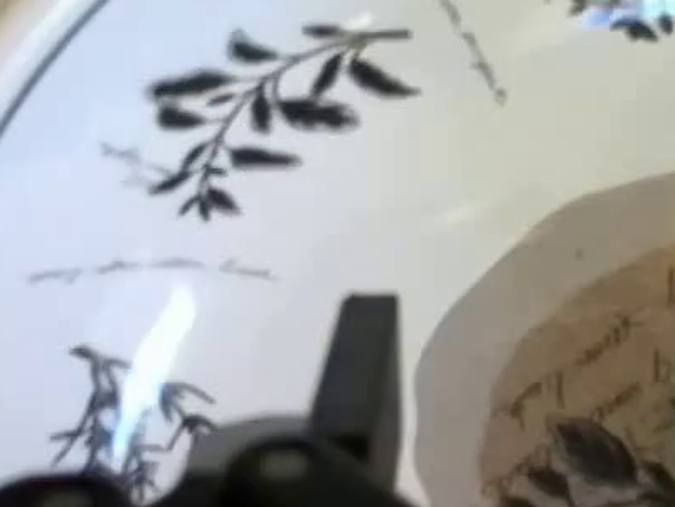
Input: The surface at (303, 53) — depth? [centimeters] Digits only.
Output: 23.2
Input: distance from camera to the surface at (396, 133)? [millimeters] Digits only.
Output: 248
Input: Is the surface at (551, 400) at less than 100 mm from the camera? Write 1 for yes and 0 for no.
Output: 0
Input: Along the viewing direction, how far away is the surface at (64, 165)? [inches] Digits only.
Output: 9.1
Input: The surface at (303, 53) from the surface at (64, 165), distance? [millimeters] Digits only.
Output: 48
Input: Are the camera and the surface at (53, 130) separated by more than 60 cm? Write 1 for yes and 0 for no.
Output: 0
